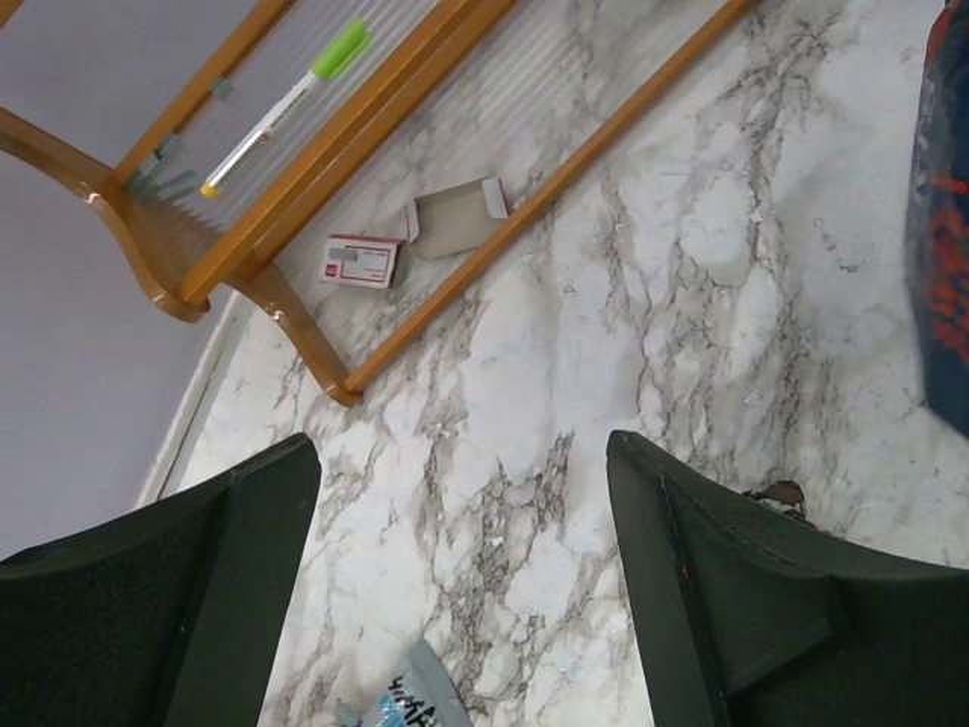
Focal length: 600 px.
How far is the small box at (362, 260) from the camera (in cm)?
48.8
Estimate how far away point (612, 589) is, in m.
0.376
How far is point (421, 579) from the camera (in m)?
0.427
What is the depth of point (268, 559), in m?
0.114
